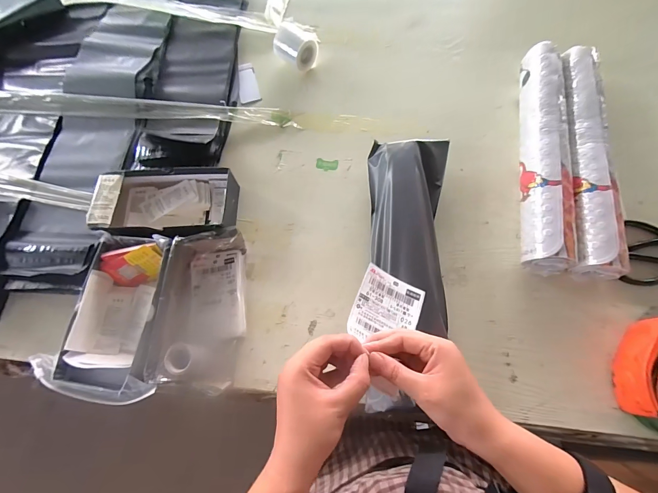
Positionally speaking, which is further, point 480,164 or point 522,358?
point 480,164

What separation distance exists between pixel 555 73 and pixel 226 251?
633 mm

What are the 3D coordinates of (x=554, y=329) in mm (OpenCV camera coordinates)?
(327, 121, 457)

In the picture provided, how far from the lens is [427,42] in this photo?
2.201 feet

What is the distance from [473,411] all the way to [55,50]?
42.24 inches

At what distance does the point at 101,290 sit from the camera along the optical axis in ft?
1.603

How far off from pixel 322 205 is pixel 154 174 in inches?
11.51

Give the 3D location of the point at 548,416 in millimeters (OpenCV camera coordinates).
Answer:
(291, 226, 418)

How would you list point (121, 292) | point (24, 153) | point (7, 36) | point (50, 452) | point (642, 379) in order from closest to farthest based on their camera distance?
point (642, 379) < point (121, 292) < point (24, 153) < point (7, 36) < point (50, 452)

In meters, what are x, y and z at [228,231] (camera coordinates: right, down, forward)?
(-0.158, -0.024, 0.494)

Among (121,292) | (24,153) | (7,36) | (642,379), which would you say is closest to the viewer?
(642,379)

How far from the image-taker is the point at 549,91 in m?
0.525

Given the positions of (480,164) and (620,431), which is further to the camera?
(480,164)

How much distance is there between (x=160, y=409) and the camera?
5.725ft

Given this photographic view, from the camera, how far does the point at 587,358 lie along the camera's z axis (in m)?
0.444

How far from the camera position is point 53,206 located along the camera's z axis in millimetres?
567

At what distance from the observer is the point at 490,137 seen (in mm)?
571

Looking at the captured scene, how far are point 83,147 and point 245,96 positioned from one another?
0.323 metres

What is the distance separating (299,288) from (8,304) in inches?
19.58

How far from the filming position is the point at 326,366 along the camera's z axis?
0.327 meters

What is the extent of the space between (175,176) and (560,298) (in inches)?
25.29

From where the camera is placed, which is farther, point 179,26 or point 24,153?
point 179,26

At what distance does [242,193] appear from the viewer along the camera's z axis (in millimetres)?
568
